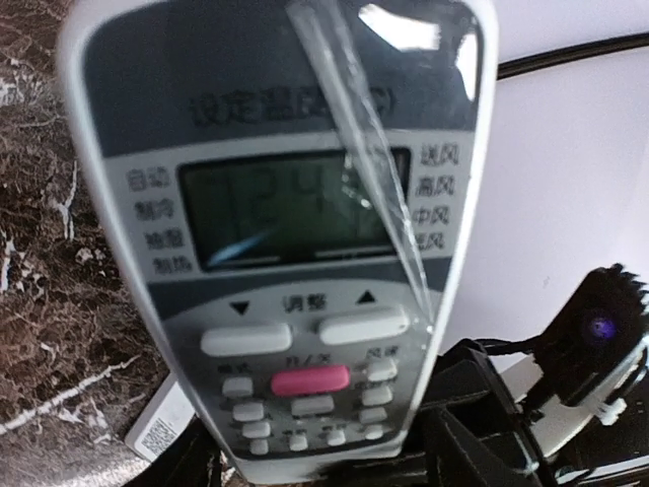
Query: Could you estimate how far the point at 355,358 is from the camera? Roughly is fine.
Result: Around 0.06 meters.
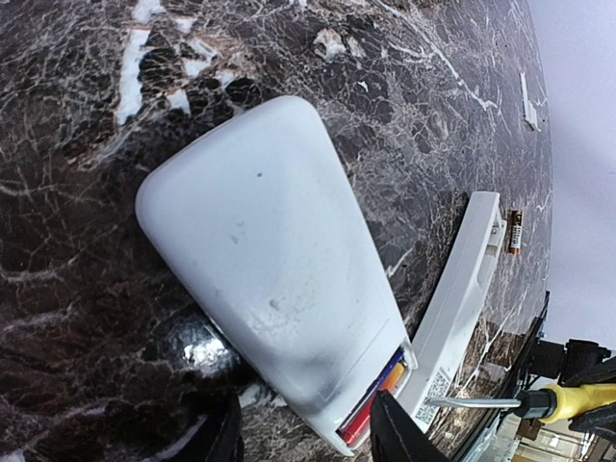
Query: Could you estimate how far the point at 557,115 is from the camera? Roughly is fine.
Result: Around 0.48 meters.
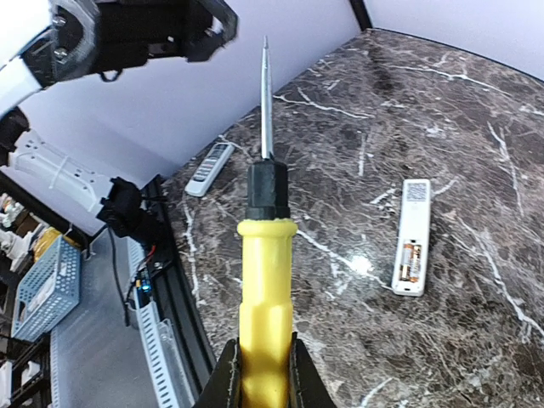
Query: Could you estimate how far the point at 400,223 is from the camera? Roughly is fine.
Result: Around 0.32 meters.
